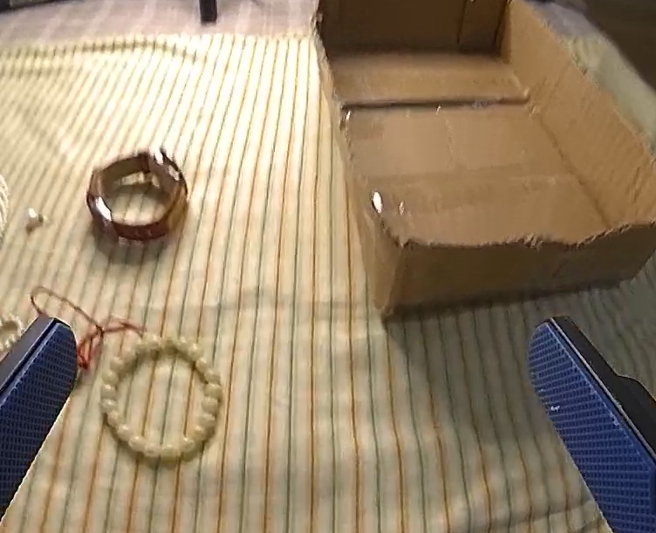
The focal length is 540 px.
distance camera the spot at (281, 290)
27.4 cm.
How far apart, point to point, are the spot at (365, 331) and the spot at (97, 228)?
16.0 cm.
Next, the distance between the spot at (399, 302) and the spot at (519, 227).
10.0 cm.
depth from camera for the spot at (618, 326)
26.9 cm.
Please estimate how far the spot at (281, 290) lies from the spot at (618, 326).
18.6 cm.
